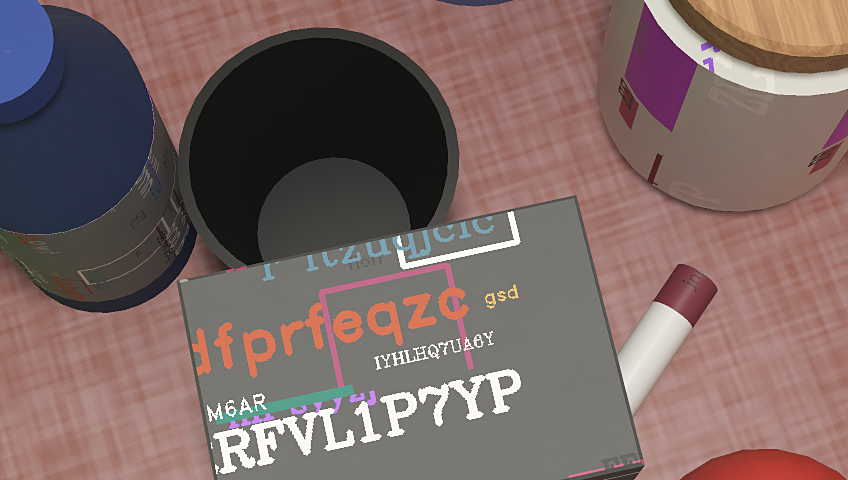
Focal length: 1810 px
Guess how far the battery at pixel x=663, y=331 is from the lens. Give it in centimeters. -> Around 53.3 cm
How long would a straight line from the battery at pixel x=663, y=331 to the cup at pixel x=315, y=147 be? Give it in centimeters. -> Around 11.9 cm
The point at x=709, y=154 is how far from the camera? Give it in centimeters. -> Around 50.6 cm
